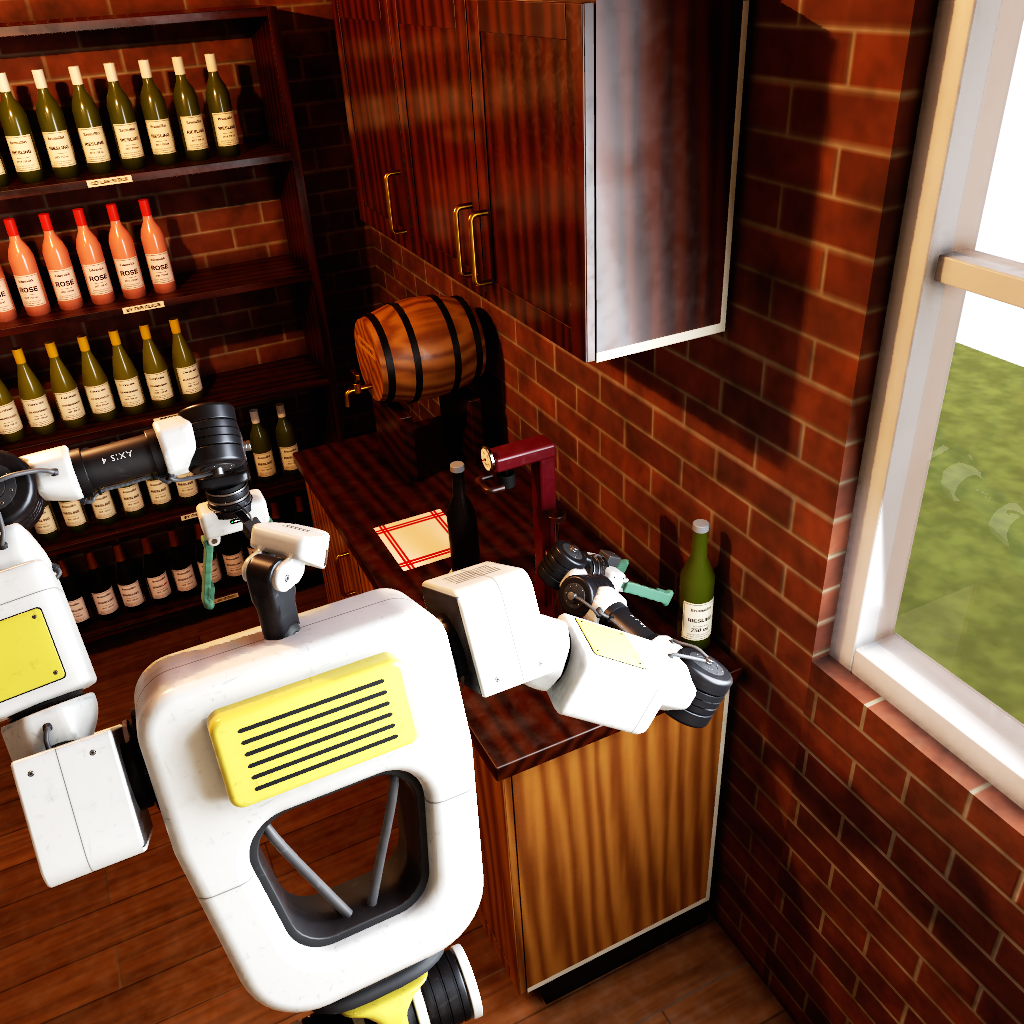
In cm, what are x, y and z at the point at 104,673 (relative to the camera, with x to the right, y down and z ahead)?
(-153.9, 61.0, 346.0)

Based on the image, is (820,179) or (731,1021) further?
(731,1021)

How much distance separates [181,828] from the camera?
3.681 feet

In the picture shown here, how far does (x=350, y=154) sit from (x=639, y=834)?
101.66 inches

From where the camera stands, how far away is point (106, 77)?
294.3 cm

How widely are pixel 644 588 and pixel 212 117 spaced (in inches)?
85.64

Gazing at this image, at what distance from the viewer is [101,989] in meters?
2.382

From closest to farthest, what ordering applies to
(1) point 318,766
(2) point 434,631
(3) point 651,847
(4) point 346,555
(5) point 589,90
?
(1) point 318,766, (2) point 434,631, (5) point 589,90, (3) point 651,847, (4) point 346,555

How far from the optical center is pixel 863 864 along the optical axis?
5.886 ft

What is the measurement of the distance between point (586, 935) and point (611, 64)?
190.1 cm

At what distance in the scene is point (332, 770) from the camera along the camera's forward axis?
3.765 ft

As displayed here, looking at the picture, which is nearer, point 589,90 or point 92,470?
point 92,470

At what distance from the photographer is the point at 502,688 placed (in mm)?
1271

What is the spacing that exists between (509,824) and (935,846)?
2.645 ft

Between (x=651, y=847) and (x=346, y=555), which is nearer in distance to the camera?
(x=651, y=847)

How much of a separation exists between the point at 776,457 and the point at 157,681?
44.34 inches

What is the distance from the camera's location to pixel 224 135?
2956 mm

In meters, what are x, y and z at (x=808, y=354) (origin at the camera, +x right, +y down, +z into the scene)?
(0.499, -0.265, 1.544)

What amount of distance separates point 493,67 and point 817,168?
23.83 inches

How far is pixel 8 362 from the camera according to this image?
125.61 inches

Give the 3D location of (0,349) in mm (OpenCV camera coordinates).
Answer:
(-1764, -561, 3161)

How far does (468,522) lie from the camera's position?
2211mm

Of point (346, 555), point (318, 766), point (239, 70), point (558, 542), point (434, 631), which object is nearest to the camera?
point (318, 766)
